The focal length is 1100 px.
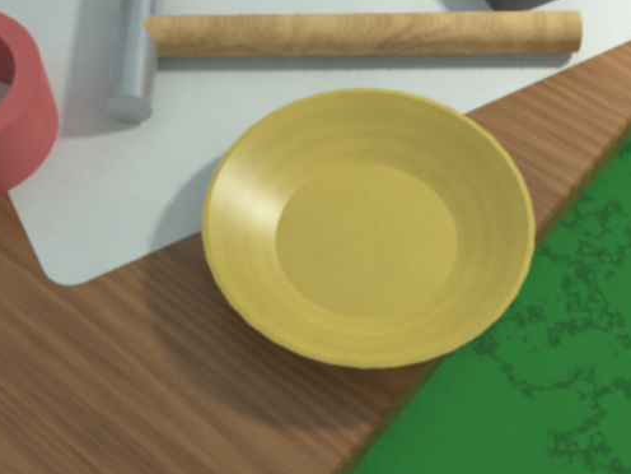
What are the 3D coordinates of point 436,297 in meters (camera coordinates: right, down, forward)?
(0.062, 0.031, 0.566)

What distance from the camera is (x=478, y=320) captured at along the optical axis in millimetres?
539

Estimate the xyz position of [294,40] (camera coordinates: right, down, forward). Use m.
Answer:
(-0.012, -0.115, 0.639)

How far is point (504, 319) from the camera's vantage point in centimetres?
127.0

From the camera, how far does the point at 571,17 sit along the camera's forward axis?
0.640m

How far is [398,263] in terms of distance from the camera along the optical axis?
57.8cm

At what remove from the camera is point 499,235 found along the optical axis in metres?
0.573

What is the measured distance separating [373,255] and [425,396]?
66.7cm

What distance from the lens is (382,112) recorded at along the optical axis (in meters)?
0.612

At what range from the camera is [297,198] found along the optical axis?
23.62 inches

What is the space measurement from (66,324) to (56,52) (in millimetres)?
186

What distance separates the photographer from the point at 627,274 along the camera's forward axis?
51.19 inches

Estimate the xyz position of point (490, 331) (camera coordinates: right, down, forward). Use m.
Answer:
(0.199, 0.108, 1.261)

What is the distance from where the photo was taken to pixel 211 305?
0.571 meters
